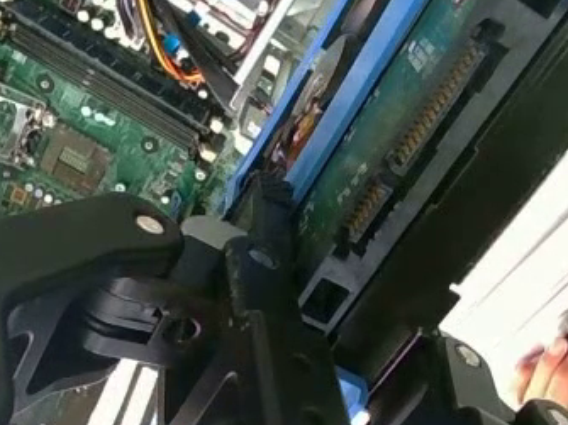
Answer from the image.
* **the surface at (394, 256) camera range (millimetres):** 121
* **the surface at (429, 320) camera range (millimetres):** 126
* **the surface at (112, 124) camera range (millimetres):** 447
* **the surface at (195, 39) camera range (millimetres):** 361
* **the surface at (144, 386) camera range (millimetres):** 508
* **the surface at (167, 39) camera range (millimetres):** 380
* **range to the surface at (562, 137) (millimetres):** 109
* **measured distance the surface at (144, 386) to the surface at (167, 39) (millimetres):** 265
